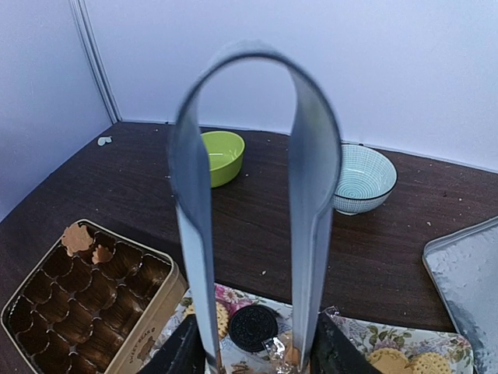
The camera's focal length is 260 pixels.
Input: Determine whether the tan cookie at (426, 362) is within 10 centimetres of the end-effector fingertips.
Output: No.
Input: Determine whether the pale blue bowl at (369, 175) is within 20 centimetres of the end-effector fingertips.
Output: No.
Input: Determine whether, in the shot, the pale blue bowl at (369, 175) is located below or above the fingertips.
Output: Above.
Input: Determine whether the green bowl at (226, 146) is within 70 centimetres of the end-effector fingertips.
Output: Yes.
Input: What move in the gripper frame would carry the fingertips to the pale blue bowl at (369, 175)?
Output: Right 15.6 centimetres, down 3.6 centimetres and forward 25.2 centimetres.
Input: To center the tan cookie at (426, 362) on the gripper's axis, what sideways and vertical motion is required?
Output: Right 14.8 centimetres and down 11.7 centimetres.
